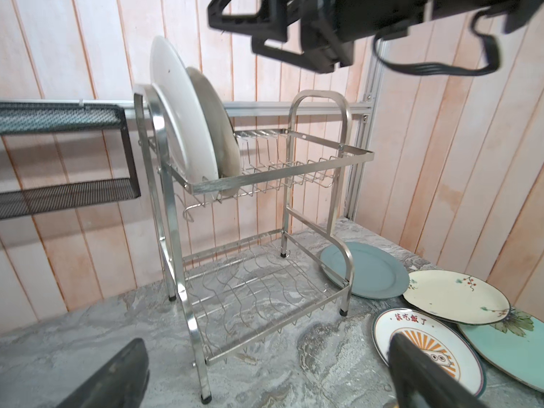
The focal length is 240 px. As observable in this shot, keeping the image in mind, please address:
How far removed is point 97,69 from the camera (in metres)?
0.439

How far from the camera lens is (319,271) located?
64.9cm

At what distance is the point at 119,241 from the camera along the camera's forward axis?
545mm

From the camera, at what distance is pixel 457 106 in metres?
0.665

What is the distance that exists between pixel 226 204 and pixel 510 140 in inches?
28.22

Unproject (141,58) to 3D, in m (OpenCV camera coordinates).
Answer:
(-0.254, -0.263, 0.473)

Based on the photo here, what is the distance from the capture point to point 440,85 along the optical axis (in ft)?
2.253

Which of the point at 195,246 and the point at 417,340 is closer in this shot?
the point at 417,340

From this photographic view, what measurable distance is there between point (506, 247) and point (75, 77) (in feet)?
3.321

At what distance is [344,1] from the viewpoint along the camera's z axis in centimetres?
16.6

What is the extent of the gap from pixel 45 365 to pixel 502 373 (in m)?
0.797

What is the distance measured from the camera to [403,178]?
2.652 feet

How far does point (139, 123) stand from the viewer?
39.2cm

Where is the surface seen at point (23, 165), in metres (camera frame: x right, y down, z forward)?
(-0.436, -0.063, 0.418)

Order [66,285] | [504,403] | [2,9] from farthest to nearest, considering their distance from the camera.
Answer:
1. [66,285]
2. [504,403]
3. [2,9]

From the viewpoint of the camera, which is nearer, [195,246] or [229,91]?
[229,91]

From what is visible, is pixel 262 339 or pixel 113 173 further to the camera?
pixel 113 173

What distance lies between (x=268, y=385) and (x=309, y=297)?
0.210 metres

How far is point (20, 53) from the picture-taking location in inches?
14.93

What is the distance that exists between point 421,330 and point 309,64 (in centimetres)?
52.4

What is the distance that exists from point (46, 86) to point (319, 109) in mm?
618

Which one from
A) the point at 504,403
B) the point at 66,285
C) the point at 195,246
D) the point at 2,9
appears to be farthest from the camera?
the point at 195,246

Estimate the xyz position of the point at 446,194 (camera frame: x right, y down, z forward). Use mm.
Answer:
(507, -24, 716)
